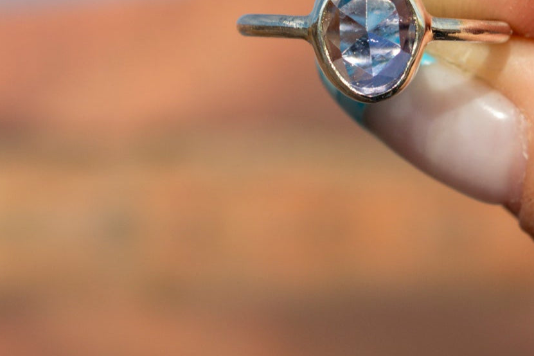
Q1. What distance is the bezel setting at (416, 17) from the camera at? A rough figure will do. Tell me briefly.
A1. Approximately 4 inches.

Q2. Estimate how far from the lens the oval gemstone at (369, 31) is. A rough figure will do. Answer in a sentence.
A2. I'd say 4 inches.

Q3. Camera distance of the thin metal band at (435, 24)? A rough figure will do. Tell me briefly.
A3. Somewhere near 4 inches.

